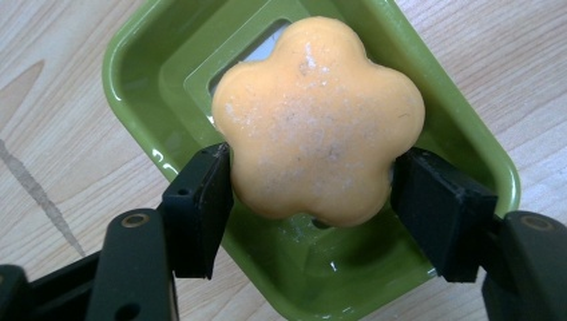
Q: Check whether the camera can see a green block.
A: no
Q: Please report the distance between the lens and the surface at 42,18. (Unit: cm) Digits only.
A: 13.9
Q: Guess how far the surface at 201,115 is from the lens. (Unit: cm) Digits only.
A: 12.1
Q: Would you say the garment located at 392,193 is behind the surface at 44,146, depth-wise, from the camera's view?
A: not in view
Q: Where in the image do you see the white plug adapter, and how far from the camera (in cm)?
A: white plug adapter not found
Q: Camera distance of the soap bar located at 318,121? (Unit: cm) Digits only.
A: 7.3
